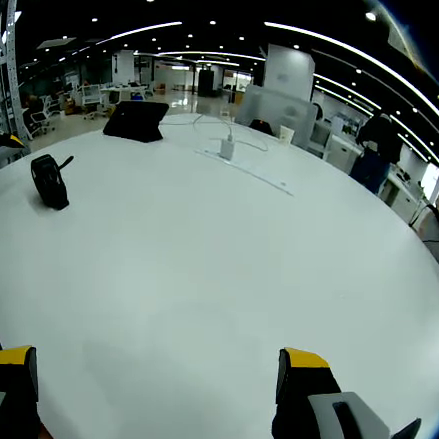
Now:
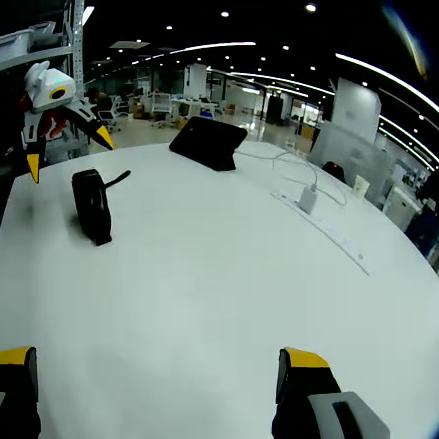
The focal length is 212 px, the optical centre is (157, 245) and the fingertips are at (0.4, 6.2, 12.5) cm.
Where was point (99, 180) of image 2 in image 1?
[53, 161]
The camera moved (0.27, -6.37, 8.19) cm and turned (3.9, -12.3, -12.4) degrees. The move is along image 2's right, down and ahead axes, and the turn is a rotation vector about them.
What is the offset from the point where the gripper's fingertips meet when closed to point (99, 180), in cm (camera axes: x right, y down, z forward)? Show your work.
In image 1: (53, 161)
Lens distortion: too large to triangulate
Depth by eye ~ 28.4 cm
Right of the camera ~ -8.3 cm
Down from the camera ~ -9.3 cm
From the fingertips = (right, down, depth) - fingertips = (-8.3, -9.3, 28.4) - (0.4, 6.2, 12.5) = (-8.7, -15.5, 15.9) cm
Is that point where the fingertips would close? no
